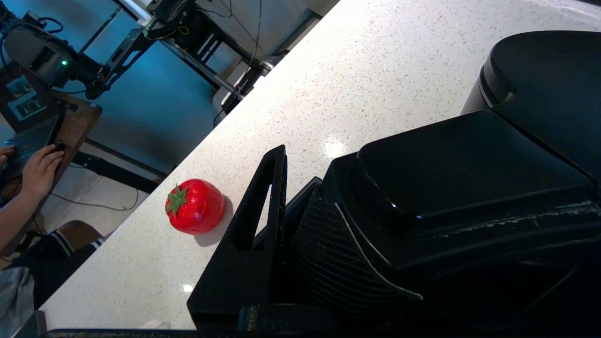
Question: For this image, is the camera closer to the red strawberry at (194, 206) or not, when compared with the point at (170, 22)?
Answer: yes

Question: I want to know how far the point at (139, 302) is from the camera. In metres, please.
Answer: 0.465 m

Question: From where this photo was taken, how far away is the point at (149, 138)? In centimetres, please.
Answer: 173.6 cm

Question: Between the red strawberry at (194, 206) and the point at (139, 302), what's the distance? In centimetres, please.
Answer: 19.8 cm

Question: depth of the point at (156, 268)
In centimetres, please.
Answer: 47.5 cm

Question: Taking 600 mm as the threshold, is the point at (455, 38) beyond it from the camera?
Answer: no

